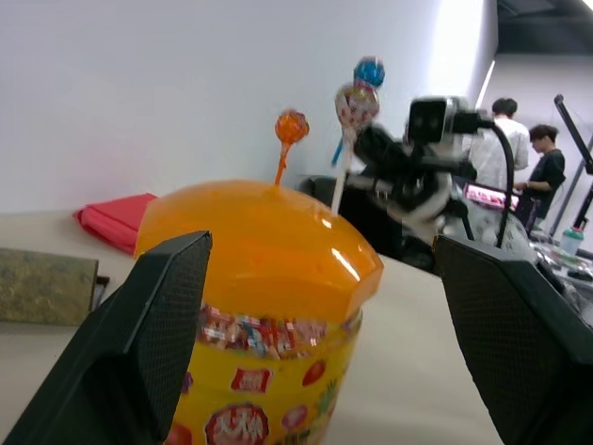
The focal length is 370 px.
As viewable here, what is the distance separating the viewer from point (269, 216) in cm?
17.1

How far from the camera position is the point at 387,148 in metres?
0.343

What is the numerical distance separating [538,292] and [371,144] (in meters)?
0.291

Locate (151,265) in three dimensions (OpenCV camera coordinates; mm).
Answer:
(-28, 8, 72)

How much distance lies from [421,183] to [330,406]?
212 mm

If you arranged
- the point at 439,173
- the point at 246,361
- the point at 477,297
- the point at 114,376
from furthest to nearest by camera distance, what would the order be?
1. the point at 439,173
2. the point at 246,361
3. the point at 477,297
4. the point at 114,376

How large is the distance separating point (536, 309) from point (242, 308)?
0.363 feet

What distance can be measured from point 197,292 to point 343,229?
0.119 meters

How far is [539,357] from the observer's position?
6.1cm

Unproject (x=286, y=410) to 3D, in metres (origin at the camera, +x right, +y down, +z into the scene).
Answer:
(-0.005, 0.089, 0.174)

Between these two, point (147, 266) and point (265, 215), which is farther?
point (265, 215)

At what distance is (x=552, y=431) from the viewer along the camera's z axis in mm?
61

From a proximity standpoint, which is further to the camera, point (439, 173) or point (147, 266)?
point (439, 173)

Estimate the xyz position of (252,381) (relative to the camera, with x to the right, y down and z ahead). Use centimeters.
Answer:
(-1.9, 7.0, 16.3)

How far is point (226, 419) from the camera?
16.8 cm

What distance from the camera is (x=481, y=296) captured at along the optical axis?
7.8cm

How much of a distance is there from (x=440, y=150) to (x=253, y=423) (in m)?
0.282

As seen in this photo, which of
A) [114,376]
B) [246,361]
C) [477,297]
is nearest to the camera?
[114,376]

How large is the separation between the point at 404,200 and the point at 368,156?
2.09 inches

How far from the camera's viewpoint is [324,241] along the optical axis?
17.6cm

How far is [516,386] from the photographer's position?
0.217 ft

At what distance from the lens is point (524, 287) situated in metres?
0.067

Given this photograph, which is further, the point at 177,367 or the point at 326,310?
the point at 326,310
